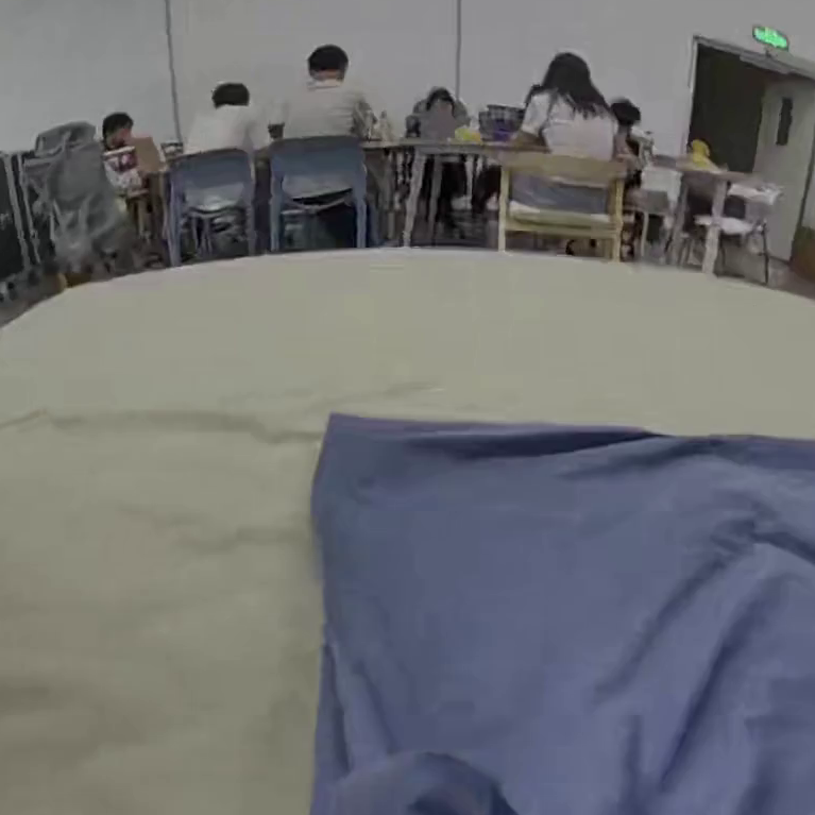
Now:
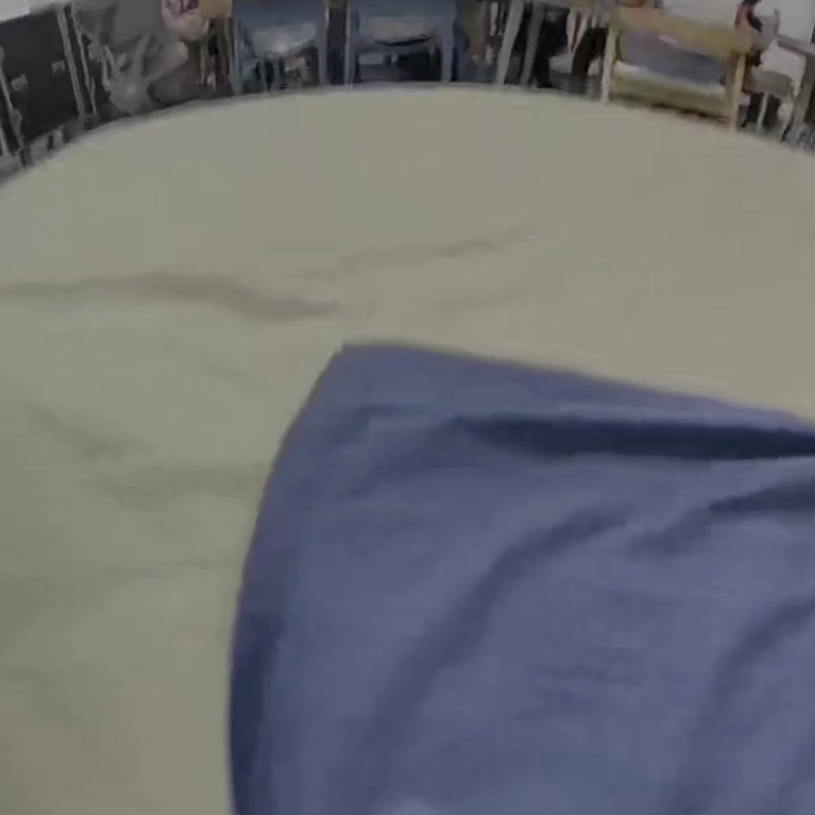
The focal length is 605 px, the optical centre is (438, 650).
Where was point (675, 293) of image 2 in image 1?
[552, 399]
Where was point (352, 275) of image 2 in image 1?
[330, 406]
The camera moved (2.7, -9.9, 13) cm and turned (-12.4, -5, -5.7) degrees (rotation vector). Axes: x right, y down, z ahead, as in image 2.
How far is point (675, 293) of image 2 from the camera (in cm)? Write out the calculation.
In image 1: (552, 399)
Lens distortion: too large to triangulate
Depth by eye ≈ 32.0 cm
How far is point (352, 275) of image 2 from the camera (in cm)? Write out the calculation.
In image 1: (330, 406)
Lens distortion: too large to triangulate
Depth by eye ≈ 32.3 cm
